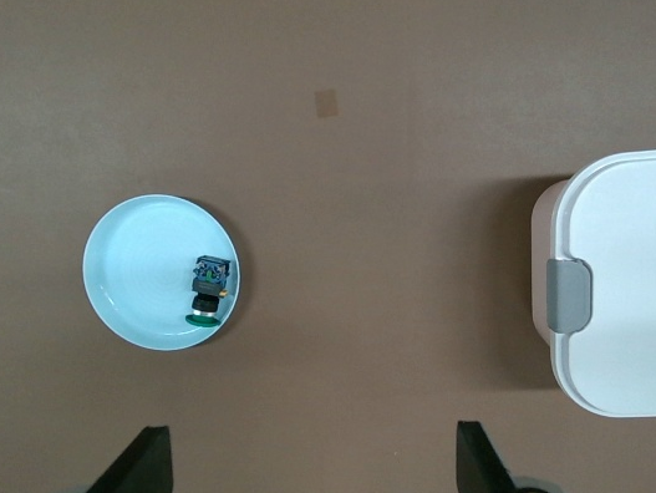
- green-capped switch pixel: <208, 290>
